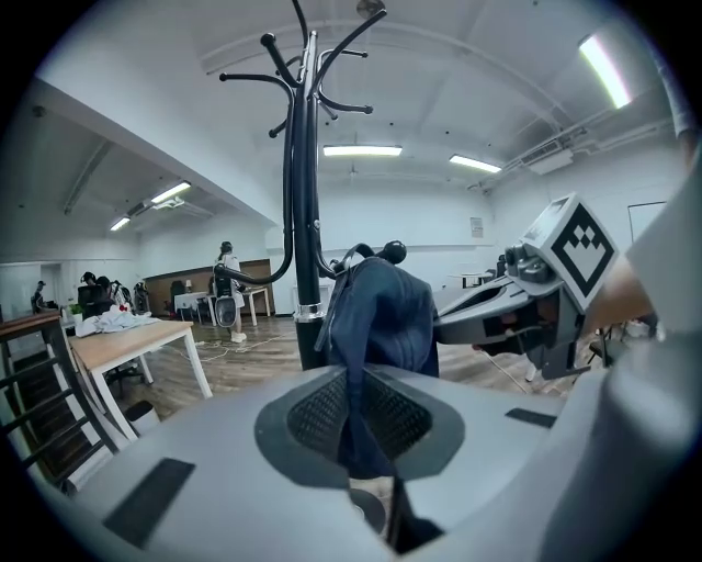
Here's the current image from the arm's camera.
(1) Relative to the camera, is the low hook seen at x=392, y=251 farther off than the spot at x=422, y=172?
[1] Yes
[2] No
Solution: [2] No
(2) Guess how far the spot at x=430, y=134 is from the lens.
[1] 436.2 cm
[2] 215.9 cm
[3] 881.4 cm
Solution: [2] 215.9 cm
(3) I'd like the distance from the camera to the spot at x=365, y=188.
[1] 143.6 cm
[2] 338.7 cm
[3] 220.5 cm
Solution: [2] 338.7 cm
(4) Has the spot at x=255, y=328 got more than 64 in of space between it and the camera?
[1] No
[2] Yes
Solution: [2] Yes
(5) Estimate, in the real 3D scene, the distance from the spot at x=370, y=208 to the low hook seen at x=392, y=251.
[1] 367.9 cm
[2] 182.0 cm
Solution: [1] 367.9 cm
